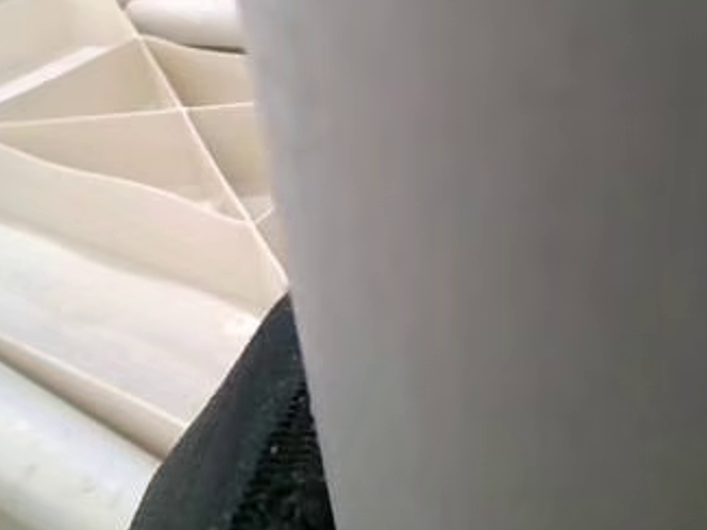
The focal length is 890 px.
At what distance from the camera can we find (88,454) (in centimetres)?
19.6

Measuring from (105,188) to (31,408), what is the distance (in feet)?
0.285

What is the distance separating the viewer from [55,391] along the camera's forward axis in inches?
8.61

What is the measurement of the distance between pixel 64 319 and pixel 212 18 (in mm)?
167

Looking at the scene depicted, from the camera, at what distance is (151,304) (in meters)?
0.262

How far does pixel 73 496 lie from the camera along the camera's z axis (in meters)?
0.190

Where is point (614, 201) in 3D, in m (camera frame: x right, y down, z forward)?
(0.014, -0.003, 0.047)

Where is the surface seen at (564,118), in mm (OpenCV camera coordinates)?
(11, -8, 45)

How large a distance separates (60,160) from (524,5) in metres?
0.280

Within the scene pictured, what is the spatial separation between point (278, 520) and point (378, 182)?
0.025 metres

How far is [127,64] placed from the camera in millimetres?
357

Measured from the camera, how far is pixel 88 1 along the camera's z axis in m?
0.417

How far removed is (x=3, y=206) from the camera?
305 mm

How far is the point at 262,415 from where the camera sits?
0.068 m

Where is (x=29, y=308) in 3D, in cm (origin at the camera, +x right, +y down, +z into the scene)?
(-9.0, 1.1, 26.5)

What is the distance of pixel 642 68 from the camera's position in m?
0.042

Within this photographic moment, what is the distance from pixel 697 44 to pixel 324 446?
3.6 centimetres
